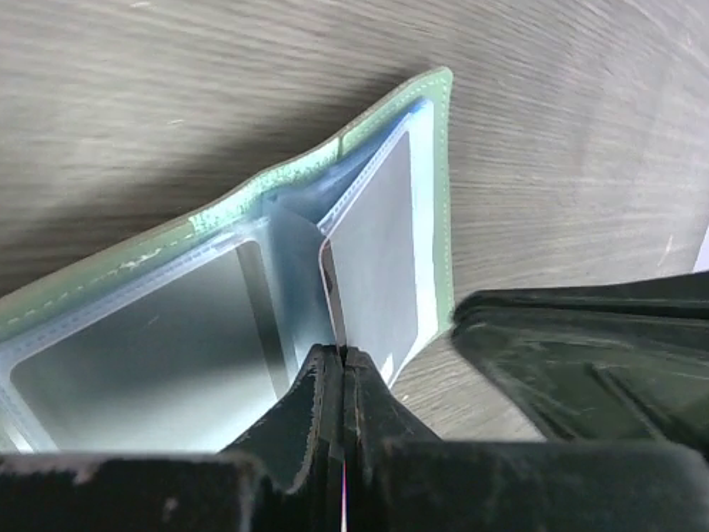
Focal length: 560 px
How far is the point at <401, 117> to the point at <652, 328> in inches? Answer in JSON.
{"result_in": 3.5}
What's the distance to the point at <401, 117> from the camera position in inches? Answer in JSON.
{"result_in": 6.5}
How far would I have to move to get from the point at <591, 0> to the point at <385, 325> in a straight line in inches? Answer in JSON.
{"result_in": 6.8}
does the point at <385, 325> sit further than 10 in away from the lens
Answer in JSON.
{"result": false}
